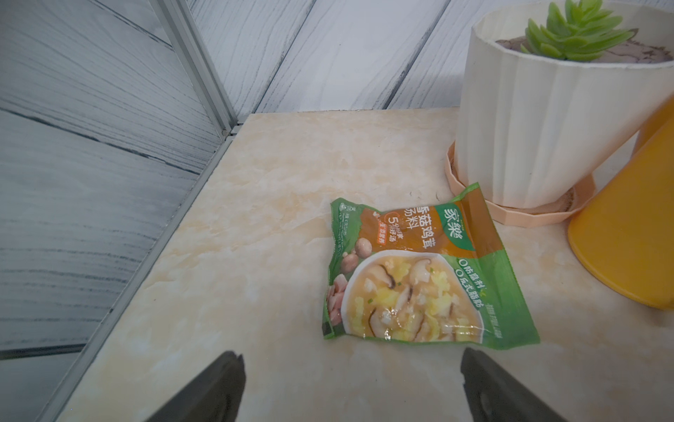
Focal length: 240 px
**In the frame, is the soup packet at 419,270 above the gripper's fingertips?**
yes

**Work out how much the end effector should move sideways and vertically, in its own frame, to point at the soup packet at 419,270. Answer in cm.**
5.8 cm to the right, then 2.6 cm down

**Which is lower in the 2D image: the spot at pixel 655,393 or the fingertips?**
the spot at pixel 655,393

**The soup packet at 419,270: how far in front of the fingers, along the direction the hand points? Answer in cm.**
about 8.8 cm

